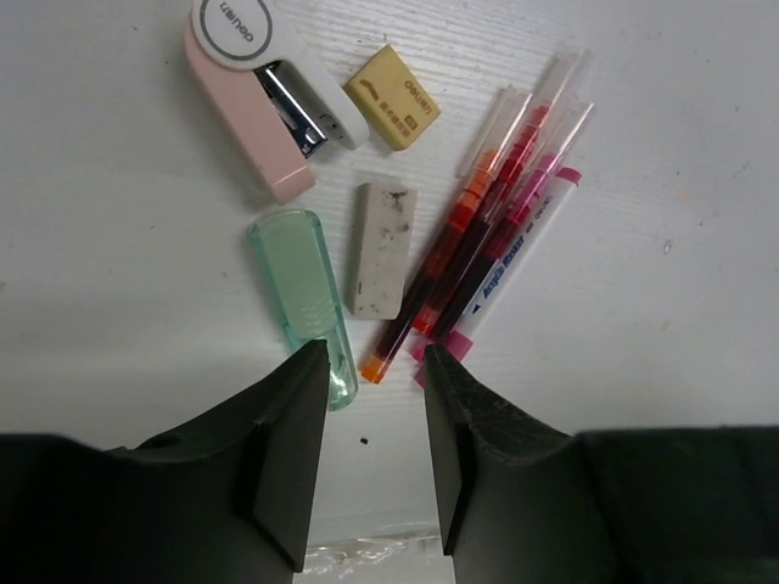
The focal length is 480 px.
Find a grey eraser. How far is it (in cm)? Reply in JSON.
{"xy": [385, 206], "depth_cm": 18.7}
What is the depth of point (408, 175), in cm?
19.9
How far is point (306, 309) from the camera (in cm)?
18.4
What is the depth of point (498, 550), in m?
0.060
